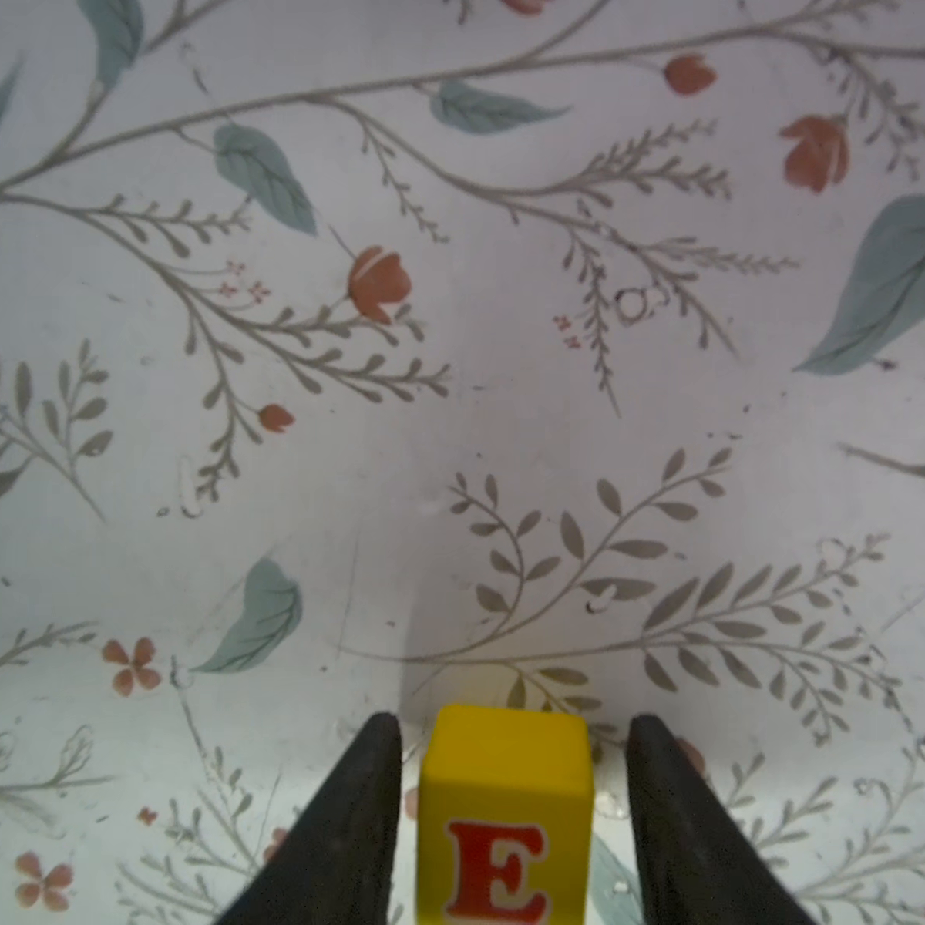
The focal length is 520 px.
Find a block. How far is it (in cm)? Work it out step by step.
Location: (507, 762)
Endpoints: (417, 814), (591, 818)
Span in the image = √((591 - 417)² + (818 - 814)²) = 174 px
Physical span ≈ 2.8 cm
Depth = focal length × physical span / span in the image = 520 × 2.8 / 174 = 8.4 cm
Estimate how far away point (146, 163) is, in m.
0.095
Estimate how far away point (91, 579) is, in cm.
10.6
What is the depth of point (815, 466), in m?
0.094
